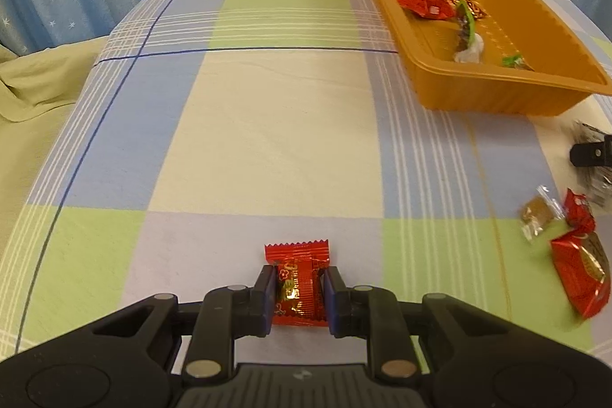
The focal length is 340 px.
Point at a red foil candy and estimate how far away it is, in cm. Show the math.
Pixel: (299, 263)
Opposite edges: (296, 243), (301, 324)
Size in pixels = √((301 - 296)² + (324 - 243)²) = 81 px
Real size ≈ 3.9 cm
Distance = focal length × real size / size in pixels = 340 × 3.9 / 81 = 16.4 cm
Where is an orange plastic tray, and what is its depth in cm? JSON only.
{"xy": [520, 23], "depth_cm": 28.9}
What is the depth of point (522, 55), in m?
0.294
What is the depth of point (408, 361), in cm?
6.2
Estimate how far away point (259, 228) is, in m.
0.191
